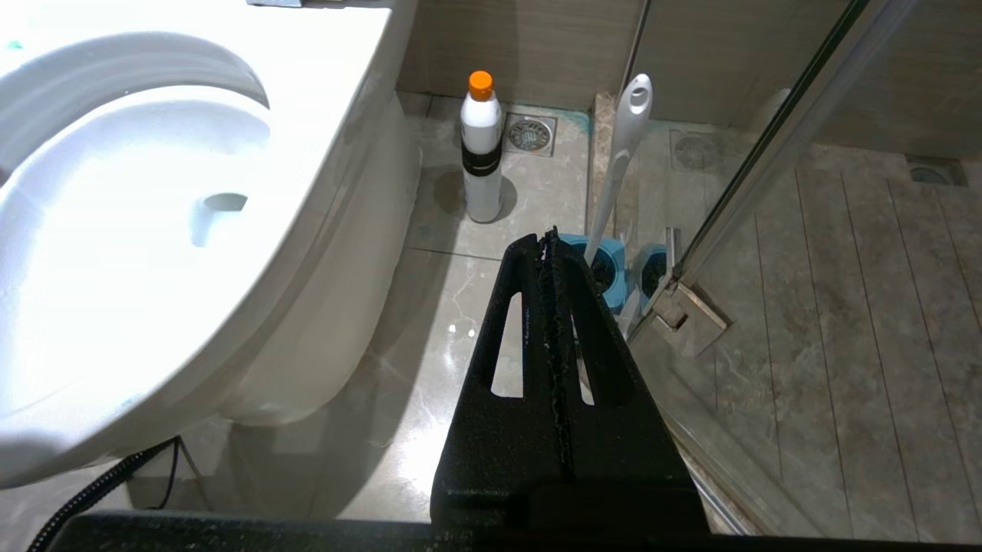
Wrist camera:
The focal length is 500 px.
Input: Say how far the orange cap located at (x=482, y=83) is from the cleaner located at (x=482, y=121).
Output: 5 centimeters
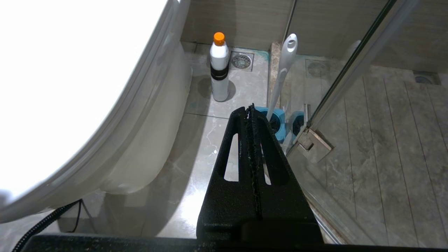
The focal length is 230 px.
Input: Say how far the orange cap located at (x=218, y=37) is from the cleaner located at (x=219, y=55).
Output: 5 centimeters
